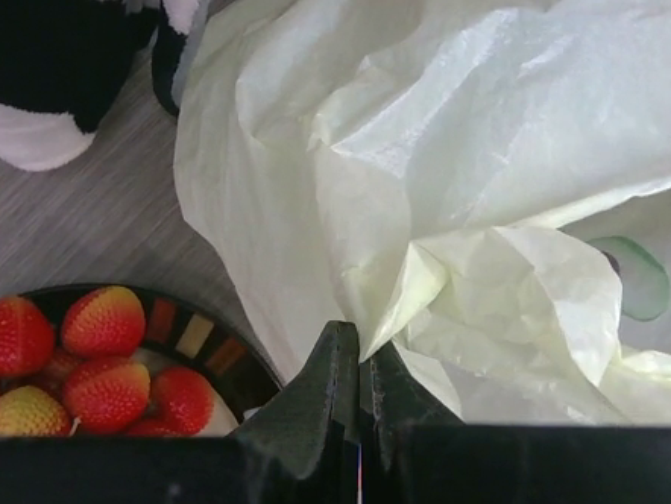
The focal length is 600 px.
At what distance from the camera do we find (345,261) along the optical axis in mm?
146

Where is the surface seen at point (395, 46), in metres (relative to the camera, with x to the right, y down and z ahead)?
(0.017, -0.058, 0.167)

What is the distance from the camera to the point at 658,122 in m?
0.182

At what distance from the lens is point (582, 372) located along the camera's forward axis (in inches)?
5.63

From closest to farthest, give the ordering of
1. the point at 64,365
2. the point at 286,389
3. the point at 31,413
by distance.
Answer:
the point at 286,389
the point at 31,413
the point at 64,365

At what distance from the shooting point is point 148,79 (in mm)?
340

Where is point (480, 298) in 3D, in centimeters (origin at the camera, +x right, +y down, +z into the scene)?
(3.7, 1.2, 15.0)

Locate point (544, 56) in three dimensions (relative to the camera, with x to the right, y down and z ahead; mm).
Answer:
(61, -57, 171)

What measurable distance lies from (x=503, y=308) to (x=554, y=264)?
0.056 ft

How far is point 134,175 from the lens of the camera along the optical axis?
0.341 m

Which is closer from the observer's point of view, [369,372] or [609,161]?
[369,372]

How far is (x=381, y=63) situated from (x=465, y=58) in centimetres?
2.3

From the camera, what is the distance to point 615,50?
7.03 inches

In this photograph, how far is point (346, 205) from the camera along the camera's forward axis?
15.1 cm

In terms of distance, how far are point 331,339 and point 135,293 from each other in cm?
21.0

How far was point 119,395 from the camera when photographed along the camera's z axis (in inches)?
10.47

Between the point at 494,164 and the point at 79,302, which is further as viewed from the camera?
the point at 79,302

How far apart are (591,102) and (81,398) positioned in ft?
0.756

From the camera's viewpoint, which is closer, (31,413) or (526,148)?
(526,148)

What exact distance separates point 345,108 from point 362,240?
37 millimetres

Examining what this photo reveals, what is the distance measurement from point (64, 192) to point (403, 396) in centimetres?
29.4

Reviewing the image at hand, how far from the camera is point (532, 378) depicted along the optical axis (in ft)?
0.488

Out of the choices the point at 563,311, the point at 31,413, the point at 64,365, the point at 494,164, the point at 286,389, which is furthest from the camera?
the point at 64,365
